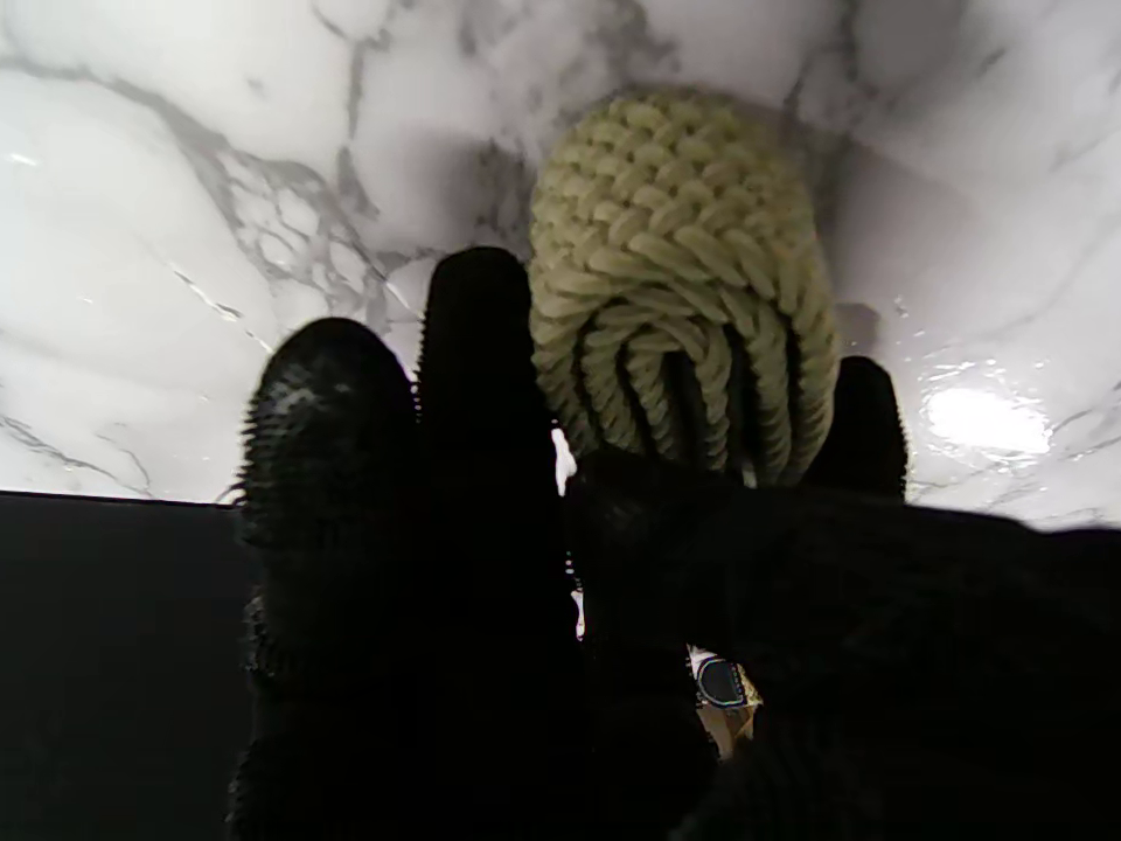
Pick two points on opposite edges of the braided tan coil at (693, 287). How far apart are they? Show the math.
True size ≈ 4.1 cm
Edge pixels: (531, 287), (828, 287)
Size in pixels = 828 - 531 = 297 px
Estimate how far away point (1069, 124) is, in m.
0.10
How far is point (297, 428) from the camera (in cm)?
6.9
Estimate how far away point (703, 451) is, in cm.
10.6
